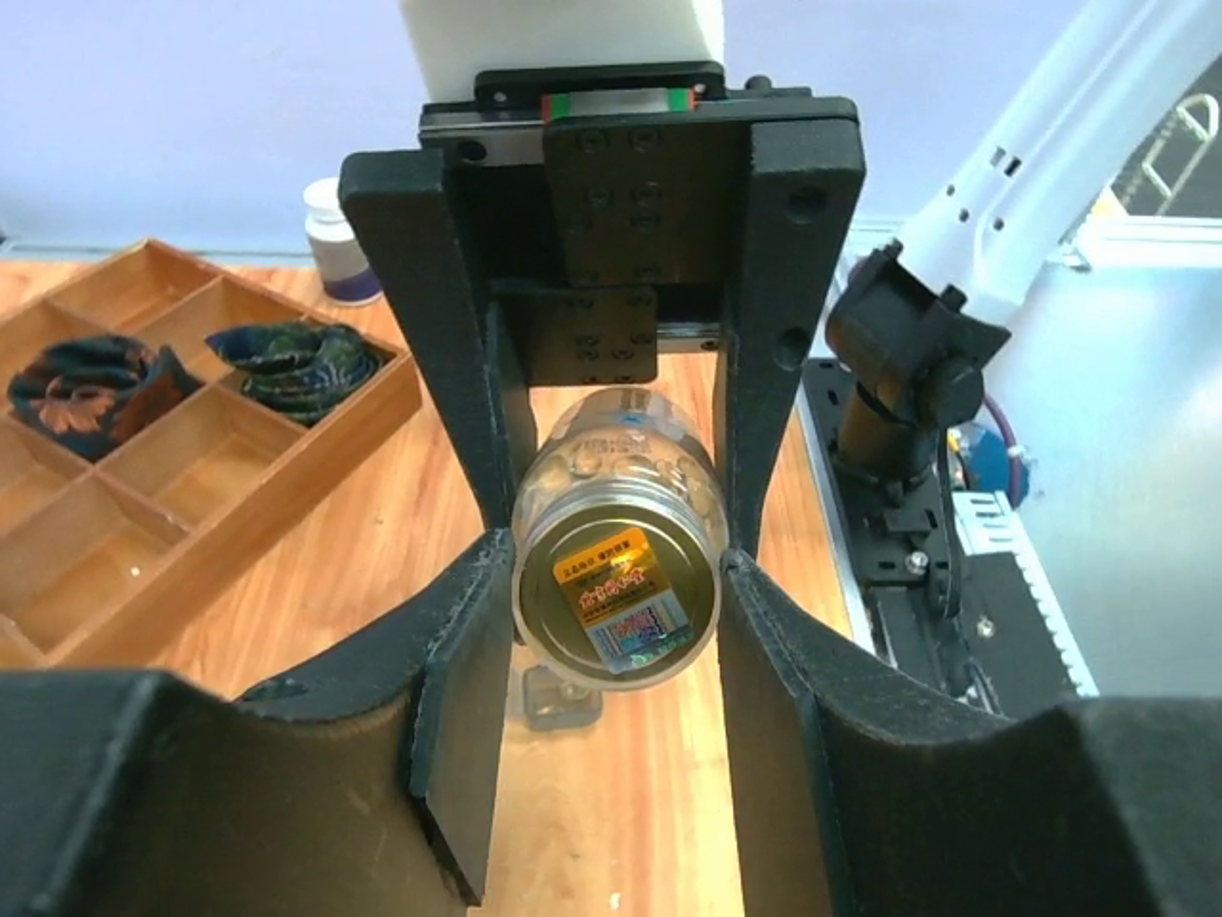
Give me the range from the camera to the bottle @ x=346, y=272. In m, please. Tell me briefly.
Close to 0.576 metres.
0.05 metres: is the dark cloth @ x=90, y=392 wider than that? Answer yes or no.
Yes.
what is distance of the dark cloth @ x=90, y=392 to the camera
In m, please. Answer in a sentence.
The dark cloth @ x=90, y=392 sits about 0.429 metres away.
